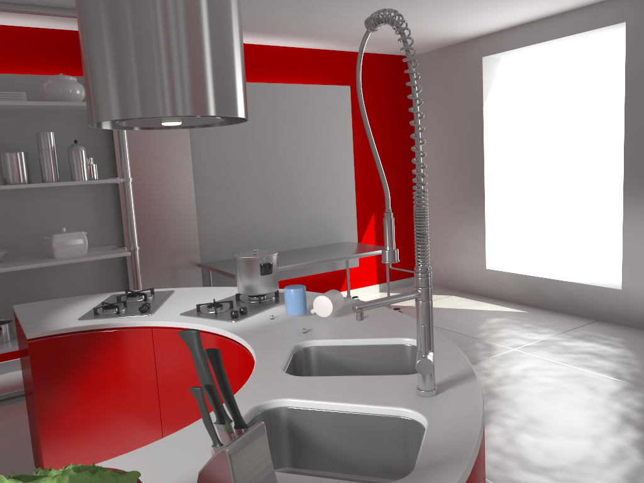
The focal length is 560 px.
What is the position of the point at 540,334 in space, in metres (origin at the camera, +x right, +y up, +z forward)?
(1.75, -0.75, 4.47)

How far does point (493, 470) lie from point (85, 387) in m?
1.83

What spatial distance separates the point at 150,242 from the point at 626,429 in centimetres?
348

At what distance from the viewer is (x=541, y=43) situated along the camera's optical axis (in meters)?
4.91

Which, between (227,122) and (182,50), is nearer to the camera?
(182,50)

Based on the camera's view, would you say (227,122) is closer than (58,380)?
No

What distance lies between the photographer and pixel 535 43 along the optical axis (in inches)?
195

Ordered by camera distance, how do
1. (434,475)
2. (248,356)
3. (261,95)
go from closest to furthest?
1. (434,475)
2. (248,356)
3. (261,95)

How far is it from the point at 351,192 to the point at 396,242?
1075mm

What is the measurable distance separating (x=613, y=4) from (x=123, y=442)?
15.0 ft

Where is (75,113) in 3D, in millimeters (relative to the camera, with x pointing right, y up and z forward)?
(-1785, 928, 4043)

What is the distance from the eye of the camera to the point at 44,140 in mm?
3635

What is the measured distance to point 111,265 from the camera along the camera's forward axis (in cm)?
438

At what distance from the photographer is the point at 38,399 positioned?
213 centimetres

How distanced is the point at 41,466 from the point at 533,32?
489 centimetres

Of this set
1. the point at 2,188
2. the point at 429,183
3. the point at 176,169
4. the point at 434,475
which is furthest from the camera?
the point at 429,183

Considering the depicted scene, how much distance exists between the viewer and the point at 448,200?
6053mm

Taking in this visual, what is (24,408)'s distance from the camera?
360 cm

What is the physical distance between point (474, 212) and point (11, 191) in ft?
13.7

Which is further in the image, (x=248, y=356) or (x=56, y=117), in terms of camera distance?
(x=56, y=117)

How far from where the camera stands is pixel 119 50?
200 centimetres

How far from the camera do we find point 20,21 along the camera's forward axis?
405 cm

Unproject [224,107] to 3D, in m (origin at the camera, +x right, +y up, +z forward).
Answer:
(-0.37, 0.51, 2.14)
